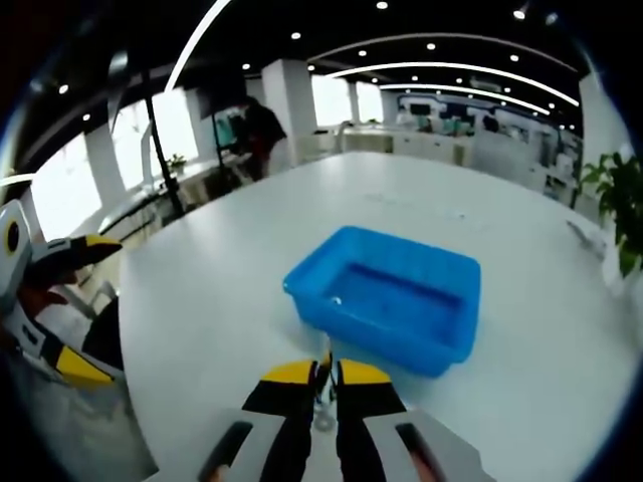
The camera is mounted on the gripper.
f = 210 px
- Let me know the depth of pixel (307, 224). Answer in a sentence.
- It's roughly 40.8 cm from the lens.
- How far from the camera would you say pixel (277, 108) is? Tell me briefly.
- About 305.7 cm from the camera.
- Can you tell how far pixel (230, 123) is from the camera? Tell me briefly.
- Somewhere near 131.6 cm.
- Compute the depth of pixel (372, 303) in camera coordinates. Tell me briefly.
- Estimated at 22.8 cm.
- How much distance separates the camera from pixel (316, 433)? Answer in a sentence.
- The camera is 12.6 cm from pixel (316, 433).
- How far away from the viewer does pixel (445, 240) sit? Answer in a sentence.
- I'd estimate 31.5 cm.
